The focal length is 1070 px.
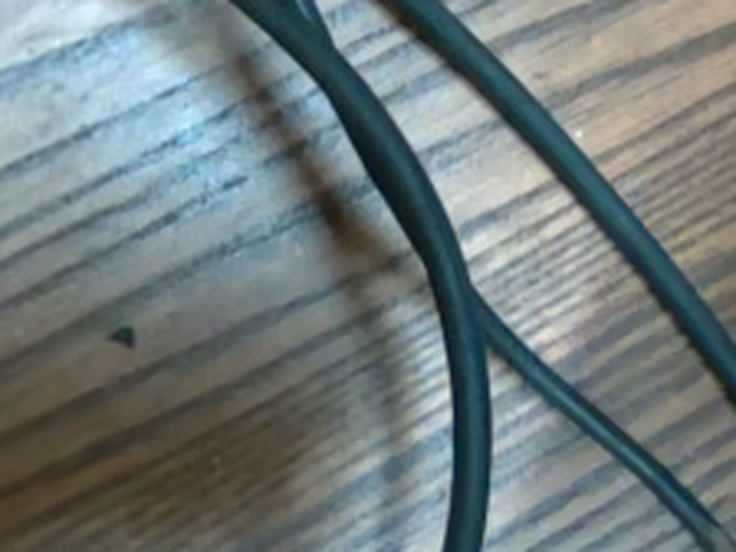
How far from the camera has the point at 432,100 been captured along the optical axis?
14.2 cm

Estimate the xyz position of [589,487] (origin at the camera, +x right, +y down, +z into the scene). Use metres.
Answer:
(0.030, 0.029, 0.145)

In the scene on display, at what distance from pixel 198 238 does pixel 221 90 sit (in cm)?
1.9

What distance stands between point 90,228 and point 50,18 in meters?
0.027

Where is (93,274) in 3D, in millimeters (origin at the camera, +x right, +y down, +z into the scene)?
(-34, 0, 133)

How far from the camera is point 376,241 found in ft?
0.459

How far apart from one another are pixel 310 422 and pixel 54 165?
0.046m

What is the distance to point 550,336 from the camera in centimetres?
14.4

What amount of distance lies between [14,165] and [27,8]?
2.0cm

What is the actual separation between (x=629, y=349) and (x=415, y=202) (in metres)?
0.036

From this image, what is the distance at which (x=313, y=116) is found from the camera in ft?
0.455

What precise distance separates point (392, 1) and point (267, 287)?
0.041 meters

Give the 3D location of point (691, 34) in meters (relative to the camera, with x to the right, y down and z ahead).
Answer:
(0.044, -0.033, 0.149)

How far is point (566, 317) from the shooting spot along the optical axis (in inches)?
5.69

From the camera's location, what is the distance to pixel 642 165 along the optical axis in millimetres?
147

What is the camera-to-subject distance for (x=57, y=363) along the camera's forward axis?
0.132 metres

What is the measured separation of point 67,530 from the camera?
13.2cm

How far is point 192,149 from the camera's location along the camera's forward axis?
0.136m
